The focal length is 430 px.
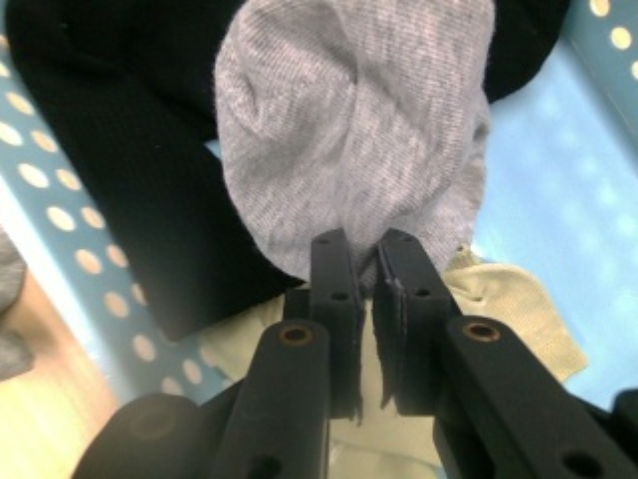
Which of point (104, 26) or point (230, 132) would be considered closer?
point (230, 132)

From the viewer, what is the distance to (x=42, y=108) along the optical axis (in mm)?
146

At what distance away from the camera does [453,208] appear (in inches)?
5.03

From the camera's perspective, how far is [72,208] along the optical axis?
133mm

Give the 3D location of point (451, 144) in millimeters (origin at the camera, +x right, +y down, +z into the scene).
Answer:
(30, -22, 98)

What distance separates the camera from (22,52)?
5.74 inches

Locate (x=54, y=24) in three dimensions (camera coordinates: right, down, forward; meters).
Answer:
(-0.091, -0.074, 0.149)

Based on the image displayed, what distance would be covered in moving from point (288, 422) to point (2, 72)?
0.496 feet

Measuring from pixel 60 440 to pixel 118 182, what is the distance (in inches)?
5.33

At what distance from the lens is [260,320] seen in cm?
17.6

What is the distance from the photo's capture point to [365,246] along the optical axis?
0.376 ft

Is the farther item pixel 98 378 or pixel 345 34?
pixel 98 378

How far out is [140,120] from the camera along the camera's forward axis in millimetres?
169

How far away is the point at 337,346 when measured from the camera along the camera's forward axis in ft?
0.261

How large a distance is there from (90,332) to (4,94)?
82 mm

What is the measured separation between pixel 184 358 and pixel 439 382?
0.293 feet

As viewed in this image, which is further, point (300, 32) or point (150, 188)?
point (150, 188)

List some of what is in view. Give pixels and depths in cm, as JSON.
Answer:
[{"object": "grey sock", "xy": [353, 120], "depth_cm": 10.9}]
